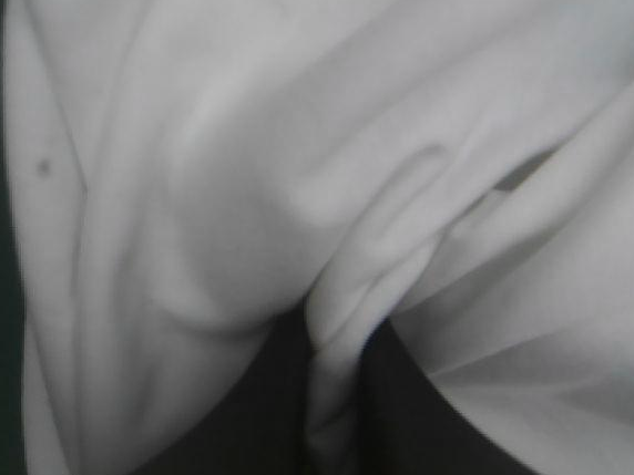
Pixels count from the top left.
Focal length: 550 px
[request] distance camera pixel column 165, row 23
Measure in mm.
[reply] Roughly 102 mm from the viewpoint.
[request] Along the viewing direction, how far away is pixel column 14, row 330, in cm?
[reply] Pixel column 14, row 330 sits about 13.2 cm away.
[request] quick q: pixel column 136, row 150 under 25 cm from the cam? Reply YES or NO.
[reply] YES
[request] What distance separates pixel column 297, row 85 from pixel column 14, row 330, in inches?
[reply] I get 3.5 in.
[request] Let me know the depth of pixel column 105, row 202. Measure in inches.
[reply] Maybe 4.2 in.
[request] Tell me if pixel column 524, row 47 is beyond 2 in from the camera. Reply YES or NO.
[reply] YES
